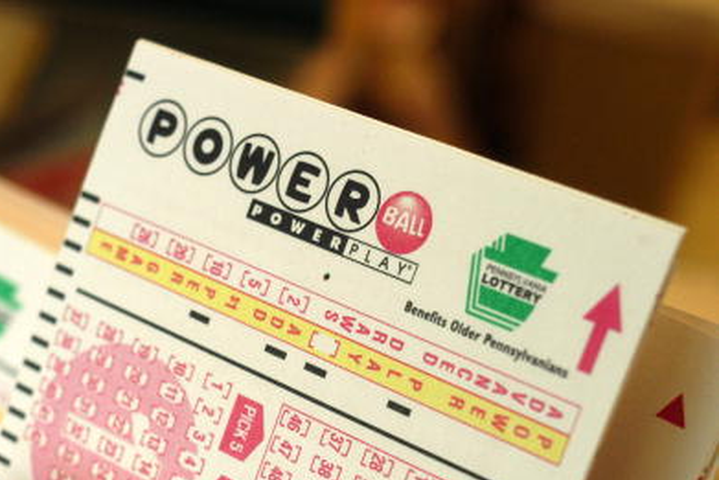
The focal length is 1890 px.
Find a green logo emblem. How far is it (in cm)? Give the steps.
Pixel: (508, 282)
Opposite edges: (484, 320), (532, 243)
Span in the image = sqrt((532 - 484)^2 + (320 - 243)^2) = 91 px
Physical span: about 1.3 cm
Depth = focal length * physical span / span in the image = 1890 * 1.3 / 91 = 27.0 cm
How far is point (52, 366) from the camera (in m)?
0.306
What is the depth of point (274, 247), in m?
0.289
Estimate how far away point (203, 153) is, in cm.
29.3
